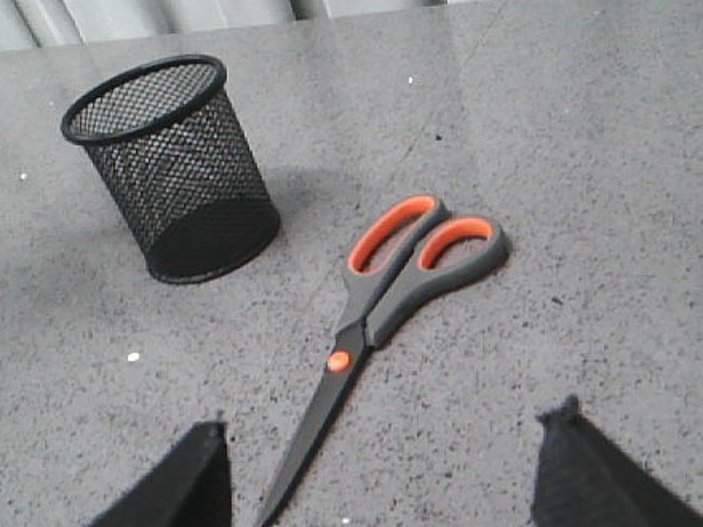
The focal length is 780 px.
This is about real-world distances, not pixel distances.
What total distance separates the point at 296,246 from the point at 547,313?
0.160 meters

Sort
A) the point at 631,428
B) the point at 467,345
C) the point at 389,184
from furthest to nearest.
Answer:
the point at 389,184 > the point at 467,345 > the point at 631,428

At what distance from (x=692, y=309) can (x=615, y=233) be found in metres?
0.064

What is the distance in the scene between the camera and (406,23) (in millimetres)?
672

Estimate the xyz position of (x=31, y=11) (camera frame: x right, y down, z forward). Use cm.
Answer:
(-35.2, -27.7, 88.7)

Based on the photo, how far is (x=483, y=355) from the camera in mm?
335

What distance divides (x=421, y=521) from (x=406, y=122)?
318 millimetres

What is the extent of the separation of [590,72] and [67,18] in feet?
1.987

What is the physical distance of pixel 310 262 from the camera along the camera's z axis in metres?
0.431

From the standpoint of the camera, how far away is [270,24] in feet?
2.506

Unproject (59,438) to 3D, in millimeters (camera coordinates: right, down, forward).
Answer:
(-134, 81, 371)

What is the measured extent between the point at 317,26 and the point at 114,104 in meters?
0.327

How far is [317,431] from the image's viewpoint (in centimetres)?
32.1

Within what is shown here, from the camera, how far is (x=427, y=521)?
27.8 cm

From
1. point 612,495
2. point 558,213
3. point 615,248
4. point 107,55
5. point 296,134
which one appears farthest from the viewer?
point 107,55

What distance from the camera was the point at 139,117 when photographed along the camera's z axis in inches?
17.67

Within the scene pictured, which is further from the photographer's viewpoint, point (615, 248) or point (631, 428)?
point (615, 248)

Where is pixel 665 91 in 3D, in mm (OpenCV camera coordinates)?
(190, -104, 467)

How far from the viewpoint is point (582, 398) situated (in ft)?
0.988

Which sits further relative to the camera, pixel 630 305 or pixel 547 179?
pixel 547 179

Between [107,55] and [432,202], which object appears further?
[107,55]

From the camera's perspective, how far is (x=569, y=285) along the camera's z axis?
13.97 inches

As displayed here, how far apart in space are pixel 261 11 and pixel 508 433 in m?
0.576
